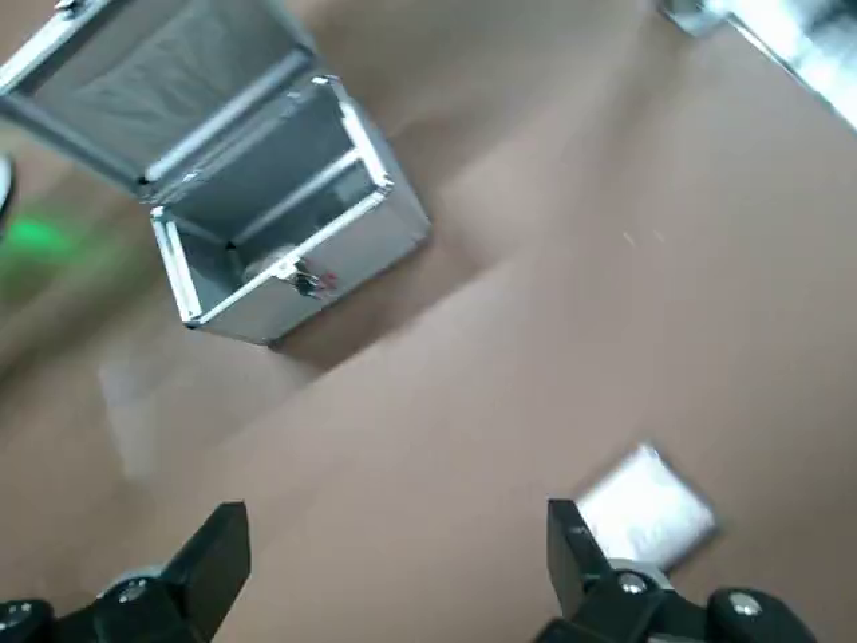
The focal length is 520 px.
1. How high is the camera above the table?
49.5 cm
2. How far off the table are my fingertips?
34.4 cm
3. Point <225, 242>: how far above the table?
3.2 cm
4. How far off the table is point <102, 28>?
25.7 cm
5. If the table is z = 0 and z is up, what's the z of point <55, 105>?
23.7 cm
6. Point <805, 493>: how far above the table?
0.0 cm
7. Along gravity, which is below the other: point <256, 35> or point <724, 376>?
point <724, 376>
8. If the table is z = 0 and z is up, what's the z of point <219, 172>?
11.7 cm
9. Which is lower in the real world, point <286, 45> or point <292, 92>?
point <292, 92>
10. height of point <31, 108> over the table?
24.7 cm
